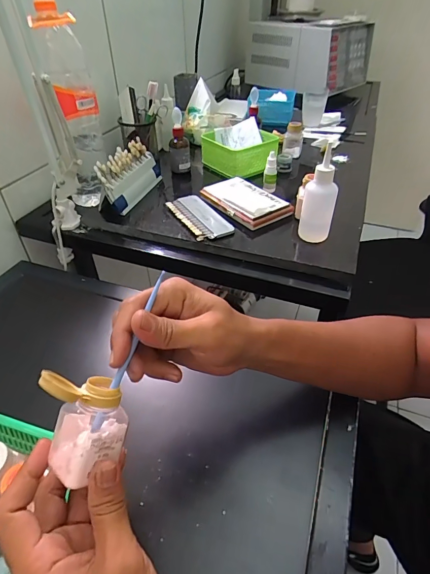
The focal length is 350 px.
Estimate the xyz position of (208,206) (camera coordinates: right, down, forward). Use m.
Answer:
(-0.012, -0.148, 0.647)

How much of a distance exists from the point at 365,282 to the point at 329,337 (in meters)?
0.740

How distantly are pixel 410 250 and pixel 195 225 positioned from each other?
0.848 metres

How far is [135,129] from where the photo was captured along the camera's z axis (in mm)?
798

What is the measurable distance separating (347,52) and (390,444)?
1365 mm

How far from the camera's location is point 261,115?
1.015 m

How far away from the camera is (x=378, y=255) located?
1.085m

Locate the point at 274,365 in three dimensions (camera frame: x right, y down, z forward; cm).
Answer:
(6.0, 8.0, 35.6)

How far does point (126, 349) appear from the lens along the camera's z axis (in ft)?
0.870

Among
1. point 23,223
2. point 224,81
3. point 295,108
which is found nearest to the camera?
point 23,223

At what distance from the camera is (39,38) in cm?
55.2

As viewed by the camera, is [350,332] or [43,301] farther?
[43,301]

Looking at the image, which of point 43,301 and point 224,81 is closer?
point 43,301

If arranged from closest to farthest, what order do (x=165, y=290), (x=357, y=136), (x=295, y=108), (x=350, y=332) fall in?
(x=165, y=290)
(x=350, y=332)
(x=357, y=136)
(x=295, y=108)

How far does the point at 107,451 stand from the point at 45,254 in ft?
1.896

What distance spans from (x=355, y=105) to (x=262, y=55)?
40.5 centimetres

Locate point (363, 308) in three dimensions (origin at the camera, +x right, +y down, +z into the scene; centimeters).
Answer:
(44.6, 6.5, 105.3)

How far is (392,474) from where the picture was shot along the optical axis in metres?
0.506

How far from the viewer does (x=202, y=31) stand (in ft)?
4.486

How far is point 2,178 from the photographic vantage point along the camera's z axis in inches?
24.63

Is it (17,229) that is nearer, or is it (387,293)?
(17,229)

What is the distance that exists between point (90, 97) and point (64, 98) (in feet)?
0.138

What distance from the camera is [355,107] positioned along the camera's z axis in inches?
51.98
